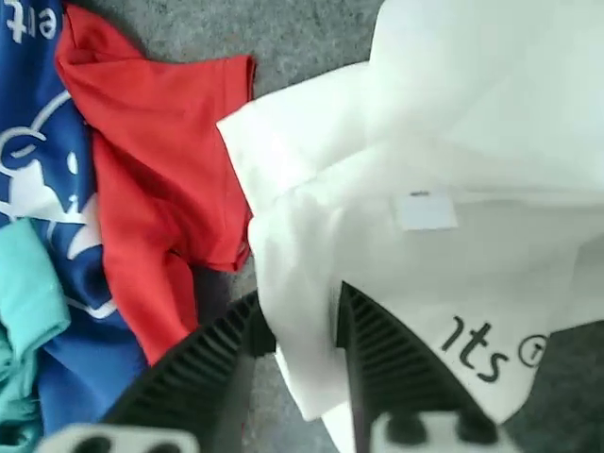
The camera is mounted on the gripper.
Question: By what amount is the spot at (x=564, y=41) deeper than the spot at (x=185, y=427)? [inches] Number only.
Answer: 2.9

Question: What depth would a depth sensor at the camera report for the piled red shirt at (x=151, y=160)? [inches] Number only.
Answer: 8.0

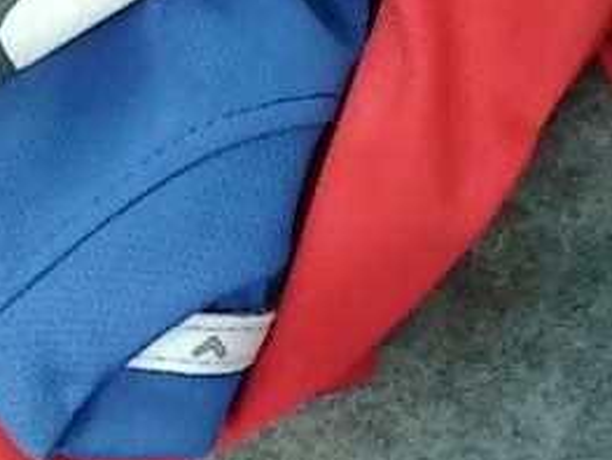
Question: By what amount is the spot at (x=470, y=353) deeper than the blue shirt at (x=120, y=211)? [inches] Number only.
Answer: 1.5

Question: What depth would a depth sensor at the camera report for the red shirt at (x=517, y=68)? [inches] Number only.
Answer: 6.3

